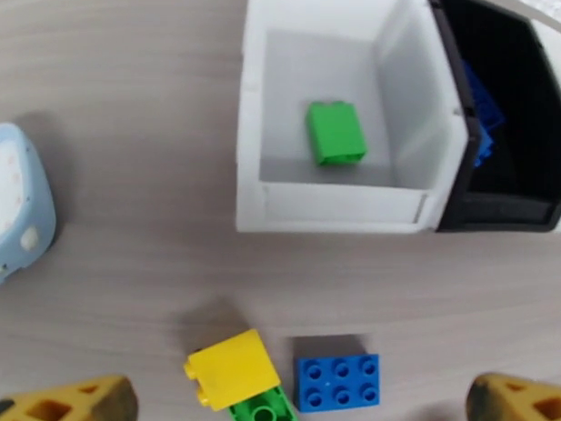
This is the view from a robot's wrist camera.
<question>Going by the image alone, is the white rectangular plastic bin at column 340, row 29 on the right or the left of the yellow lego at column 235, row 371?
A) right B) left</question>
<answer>A)</answer>
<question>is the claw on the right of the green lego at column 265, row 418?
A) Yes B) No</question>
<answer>A)</answer>
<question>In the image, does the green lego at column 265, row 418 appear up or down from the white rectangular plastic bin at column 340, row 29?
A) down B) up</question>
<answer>A)</answer>
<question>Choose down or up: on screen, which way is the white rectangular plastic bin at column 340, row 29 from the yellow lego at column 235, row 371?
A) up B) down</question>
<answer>A)</answer>
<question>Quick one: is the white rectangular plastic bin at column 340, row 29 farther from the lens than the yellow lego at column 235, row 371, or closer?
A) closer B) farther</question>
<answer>B)</answer>
